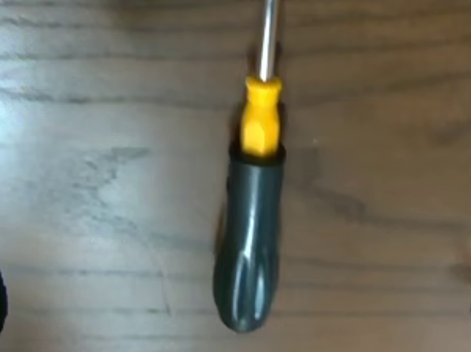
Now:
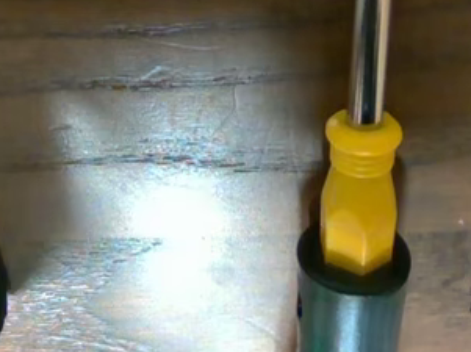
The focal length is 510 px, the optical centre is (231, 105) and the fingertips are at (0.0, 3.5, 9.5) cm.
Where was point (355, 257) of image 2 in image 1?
[258, 147]
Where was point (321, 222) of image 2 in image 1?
[241, 131]
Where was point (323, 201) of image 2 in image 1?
[242, 120]
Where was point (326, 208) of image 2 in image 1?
[243, 122]
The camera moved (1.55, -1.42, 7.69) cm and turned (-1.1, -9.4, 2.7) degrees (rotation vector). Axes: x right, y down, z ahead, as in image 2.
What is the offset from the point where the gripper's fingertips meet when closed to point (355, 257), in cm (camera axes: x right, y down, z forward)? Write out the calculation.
In image 1: (258, 147)
Lens distortion: small
Corrected for the turn = (258, 147) rotated by (1.1, 9.4, -2.7) degrees = (345, 135)
Disparity in y = 135 - 257 = -122 px
Pixels from centre = 135 - 105 = 30 px
Depth = (focal length * move down - pixels from centre * move ahead) / disparity = (510 * (-1.42) - 30 * 7.69) / (-122) = (-724.2 - 230.7) / (-122) = -954.9 / (-122) = 7.8 cm
Right of the camera = (x - centre x) * depth / focal length = (355 - 231) * 7.8 / 510 = 1.9 cm
Down from the camera = (y - centre y) * depth / focal length = (257 - 105) * 7.8 / 510 = 2.3 cm
From the fingertips = (right, down, depth) - fingertips = (1.9, 2.3, 7.8) - (0.0, 3.5, 9.5) = (1.9, -1.2, -1.7) cm
Would the fingertips close on that exact spot? maybe
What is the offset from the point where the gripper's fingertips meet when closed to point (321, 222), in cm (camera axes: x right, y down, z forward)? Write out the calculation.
In image 1: (241, 131)
Lens distortion: small
Corrected for the turn = (241, 131) rotated by (1.1, 9.4, -2.7) degrees = (327, 119)
Disparity in y = 119 - 222 = -103 px
Pixels from centre = 119 - 105 = 14 px
Depth = (focal length * move down - pixels from centre * move ahead) / disparity = (510 * (-1.42) - 14 * 7.69) / (-103) = (-724.2 - 107.66) / (-103) = -831.86 / (-103) = 8.1 cm
Right of the camera = (x - centre x) * depth / focal length = (321 - 231) * 8.1 / 510 = 1.4 cm
Down from the camera = (y - centre y) * depth / focal length = (222 - 105) * 8.1 / 510 = 1.9 cm
From the fingertips = (right, down, depth) - fingertips = (1.4, 1.9, 8.1) - (0.0, 3.5, 9.5) = (1.4, -1.6, -1.4) cm
Would the fingertips close on that exact spot? no
